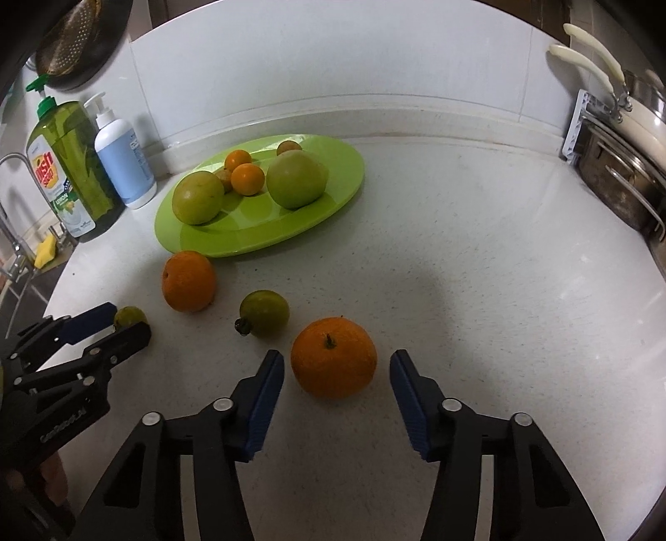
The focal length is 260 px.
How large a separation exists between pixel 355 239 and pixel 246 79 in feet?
0.900

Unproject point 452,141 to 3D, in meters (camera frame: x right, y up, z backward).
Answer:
(0.172, 0.215, -0.308)

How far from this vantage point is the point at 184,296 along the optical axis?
141 mm

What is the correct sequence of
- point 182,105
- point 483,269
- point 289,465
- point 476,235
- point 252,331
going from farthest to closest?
point 182,105 > point 476,235 > point 483,269 > point 252,331 > point 289,465

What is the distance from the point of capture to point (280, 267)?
182mm

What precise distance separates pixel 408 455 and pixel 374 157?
293mm

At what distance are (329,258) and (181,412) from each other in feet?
0.476

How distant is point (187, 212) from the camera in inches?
7.48

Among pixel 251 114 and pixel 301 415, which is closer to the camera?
pixel 301 415

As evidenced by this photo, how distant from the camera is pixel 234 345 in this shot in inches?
5.81

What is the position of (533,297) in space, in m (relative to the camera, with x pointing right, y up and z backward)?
(0.147, -0.008, -0.150)

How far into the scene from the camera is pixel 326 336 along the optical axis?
0.109 m

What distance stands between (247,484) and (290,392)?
58 mm

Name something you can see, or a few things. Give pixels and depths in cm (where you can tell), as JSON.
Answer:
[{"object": "green plate", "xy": [333, 196], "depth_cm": 19.9}, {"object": "yellow sponge", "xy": [45, 251]}, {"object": "small green fruit", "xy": [264, 313], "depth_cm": 13.4}, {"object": "yellow-green fruit", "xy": [130, 316], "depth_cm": 13.7}]

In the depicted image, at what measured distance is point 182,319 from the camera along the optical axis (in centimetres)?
16.0

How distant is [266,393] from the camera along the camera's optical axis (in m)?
0.086

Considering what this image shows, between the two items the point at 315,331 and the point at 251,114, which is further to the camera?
the point at 251,114

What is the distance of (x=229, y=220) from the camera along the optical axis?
0.214m
